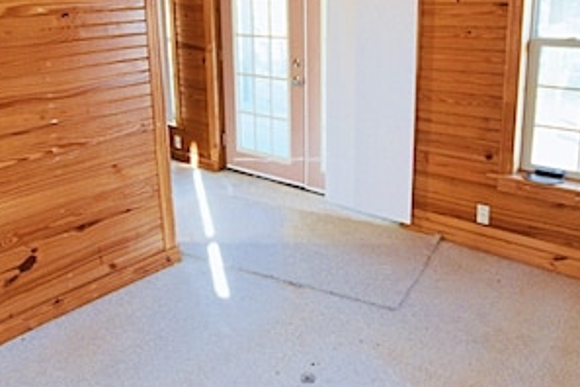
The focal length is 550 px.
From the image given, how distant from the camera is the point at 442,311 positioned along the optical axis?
2.73m

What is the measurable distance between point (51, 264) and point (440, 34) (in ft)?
7.84

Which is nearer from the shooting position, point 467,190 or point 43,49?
point 43,49

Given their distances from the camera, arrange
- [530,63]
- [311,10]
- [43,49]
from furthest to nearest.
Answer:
1. [311,10]
2. [530,63]
3. [43,49]

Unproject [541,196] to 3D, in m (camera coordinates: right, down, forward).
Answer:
(1.33, 0.00, 2.98)

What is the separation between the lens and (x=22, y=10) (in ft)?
7.18

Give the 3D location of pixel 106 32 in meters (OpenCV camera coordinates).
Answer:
(-0.89, -0.78, 2.52)

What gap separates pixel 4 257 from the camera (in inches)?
95.2

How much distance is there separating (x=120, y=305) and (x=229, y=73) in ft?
7.42

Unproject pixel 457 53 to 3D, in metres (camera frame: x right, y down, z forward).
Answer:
(0.95, -0.80, 3.04)

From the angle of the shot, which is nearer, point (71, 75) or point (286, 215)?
point (71, 75)

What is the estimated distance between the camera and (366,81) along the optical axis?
3.42 m

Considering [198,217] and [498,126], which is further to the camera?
[198,217]

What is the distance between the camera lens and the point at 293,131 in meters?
4.14

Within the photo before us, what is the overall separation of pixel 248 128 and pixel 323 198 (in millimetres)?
903

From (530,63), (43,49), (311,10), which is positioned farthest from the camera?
(311,10)

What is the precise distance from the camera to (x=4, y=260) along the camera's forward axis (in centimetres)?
242

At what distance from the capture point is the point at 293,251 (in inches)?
130

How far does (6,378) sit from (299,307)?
1.29 metres

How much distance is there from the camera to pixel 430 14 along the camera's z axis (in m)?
3.07

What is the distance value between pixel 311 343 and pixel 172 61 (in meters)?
2.99

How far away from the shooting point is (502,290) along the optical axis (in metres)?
2.89

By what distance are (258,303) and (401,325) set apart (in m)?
0.68
